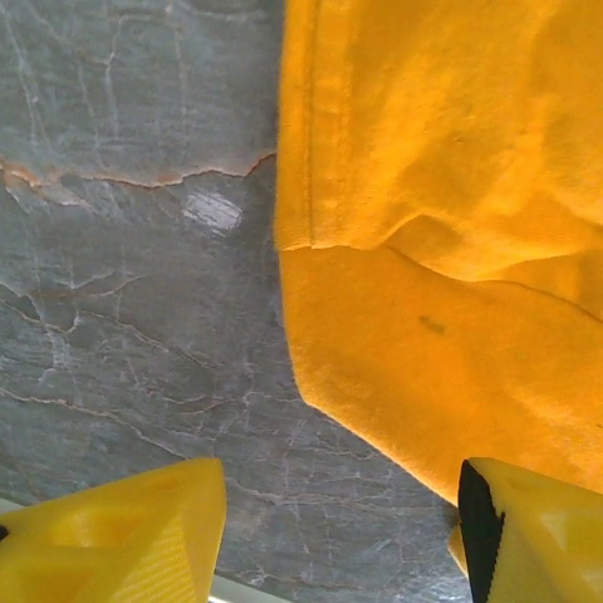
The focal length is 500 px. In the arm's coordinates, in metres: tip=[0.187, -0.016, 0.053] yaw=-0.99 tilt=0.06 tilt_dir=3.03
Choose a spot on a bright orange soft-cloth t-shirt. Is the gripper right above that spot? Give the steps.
Bright orange soft-cloth t-shirt: pixel (508, 219)
Spot straight below the gripper: (342, 384)
Error right in the picture ≈ 0.035 m
Error up in the picture ≈ 0.042 m
Picture right, in the arm's axes = (cos(yaw), sin(yaw)) = (cos(-0.99), sin(-0.99)) = (0.549, -0.836)
Picture up, in the arm's axes = (-sin(yaw), cos(yaw)) = (0.836, 0.549)
Move = error right × picture right + error up × picture up = 0.035 × (0.549, -0.836) + 0.042 × (0.836, 0.549) = (0.054, -0.006) m
Target = tip + move = (0.187, -0.016) + (0.054, -0.006) = (0.241, -0.022) m
Length of the move = √(0.054² + (-0.006)²) = 0.054 m
Lined up (within 0.02 m)? 0.054 ≥ 0.02, so no
